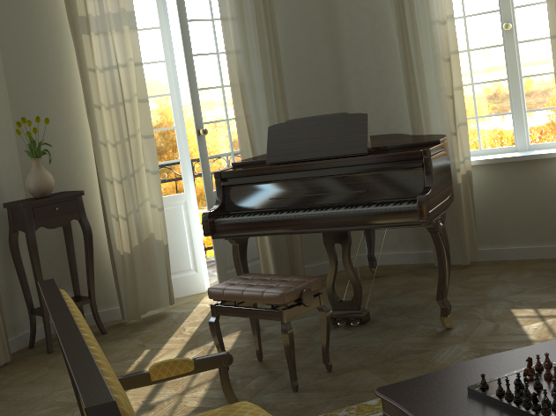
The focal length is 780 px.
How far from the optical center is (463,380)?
2809 millimetres

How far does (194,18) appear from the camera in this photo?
6.50 m

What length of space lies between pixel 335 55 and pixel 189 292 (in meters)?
2.46

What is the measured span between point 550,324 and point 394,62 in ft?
9.08

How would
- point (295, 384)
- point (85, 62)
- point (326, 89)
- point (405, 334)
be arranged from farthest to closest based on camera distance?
point (326, 89) → point (85, 62) → point (405, 334) → point (295, 384)

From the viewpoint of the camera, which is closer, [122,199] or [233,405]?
[233,405]

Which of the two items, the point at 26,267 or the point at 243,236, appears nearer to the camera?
the point at 243,236

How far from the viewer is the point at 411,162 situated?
15.8ft

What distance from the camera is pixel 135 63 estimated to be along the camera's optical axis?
611 centimetres

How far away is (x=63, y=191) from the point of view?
6.16 meters

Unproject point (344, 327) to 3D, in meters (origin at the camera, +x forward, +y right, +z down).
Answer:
(5.32, 0.45, 0.80)

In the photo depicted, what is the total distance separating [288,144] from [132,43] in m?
1.74

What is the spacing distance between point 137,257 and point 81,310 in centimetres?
60

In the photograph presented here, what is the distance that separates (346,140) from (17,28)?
2.80 metres

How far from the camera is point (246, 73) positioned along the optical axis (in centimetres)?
639

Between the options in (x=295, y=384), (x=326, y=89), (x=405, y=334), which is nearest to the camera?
(x=295, y=384)

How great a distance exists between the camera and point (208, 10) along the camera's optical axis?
661 centimetres

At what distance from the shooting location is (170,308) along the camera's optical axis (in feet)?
21.4

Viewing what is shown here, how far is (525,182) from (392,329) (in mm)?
2052

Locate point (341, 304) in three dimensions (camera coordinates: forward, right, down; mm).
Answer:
(5404, 432, 662)

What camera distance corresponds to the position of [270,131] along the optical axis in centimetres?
529

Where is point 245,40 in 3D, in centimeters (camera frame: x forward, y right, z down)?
(637, -27, -138)
